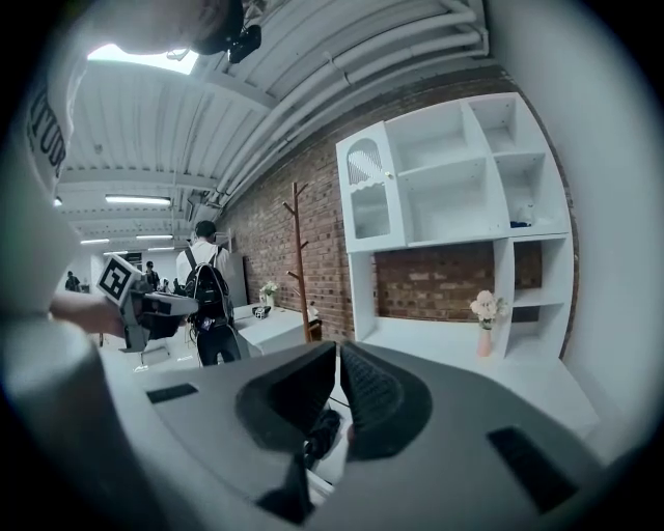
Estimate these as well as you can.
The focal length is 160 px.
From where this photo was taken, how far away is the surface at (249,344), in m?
1.096
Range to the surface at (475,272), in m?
0.687
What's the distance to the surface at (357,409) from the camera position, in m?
0.078
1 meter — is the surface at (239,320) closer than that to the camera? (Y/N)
N
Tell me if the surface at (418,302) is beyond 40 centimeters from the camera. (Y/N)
Y
